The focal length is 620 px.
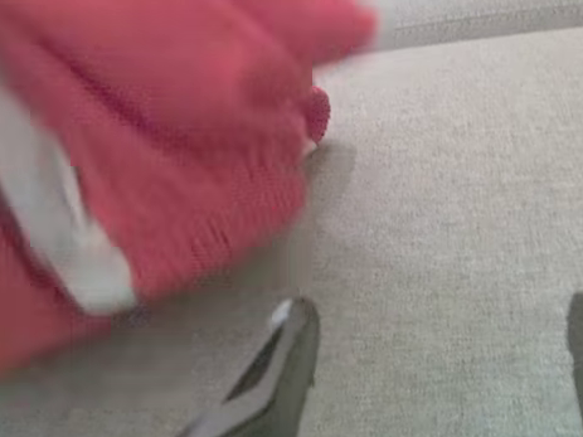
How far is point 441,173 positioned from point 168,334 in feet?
0.385

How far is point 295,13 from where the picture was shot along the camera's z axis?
17.4 cm

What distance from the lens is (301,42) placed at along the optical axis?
0.177 m

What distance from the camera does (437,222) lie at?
220 millimetres

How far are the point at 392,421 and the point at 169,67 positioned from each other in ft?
0.349

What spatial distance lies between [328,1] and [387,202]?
0.281 ft

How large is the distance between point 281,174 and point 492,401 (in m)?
0.092

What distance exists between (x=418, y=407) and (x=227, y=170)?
8.6 cm

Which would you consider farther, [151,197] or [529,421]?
[151,197]

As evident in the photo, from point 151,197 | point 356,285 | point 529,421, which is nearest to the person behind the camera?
point 529,421

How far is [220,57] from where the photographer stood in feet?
0.551

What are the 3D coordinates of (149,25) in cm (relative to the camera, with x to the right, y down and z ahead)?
(-3.3, -4.6, 16.3)

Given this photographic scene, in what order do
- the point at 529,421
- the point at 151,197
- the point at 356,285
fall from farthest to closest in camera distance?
1. the point at 356,285
2. the point at 151,197
3. the point at 529,421

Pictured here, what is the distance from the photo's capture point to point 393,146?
0.887 ft

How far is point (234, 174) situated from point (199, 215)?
0.016m

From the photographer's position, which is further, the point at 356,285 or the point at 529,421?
the point at 356,285

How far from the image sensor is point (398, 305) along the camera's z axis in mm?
193

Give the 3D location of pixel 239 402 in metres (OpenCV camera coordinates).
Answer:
(-0.007, 0.025, 0.086)

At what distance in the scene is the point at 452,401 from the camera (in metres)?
0.160

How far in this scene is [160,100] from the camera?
0.169 m

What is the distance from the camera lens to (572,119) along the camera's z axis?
0.841 feet

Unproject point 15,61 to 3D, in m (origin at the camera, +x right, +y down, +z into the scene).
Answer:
(-0.062, -0.036, 0.163)
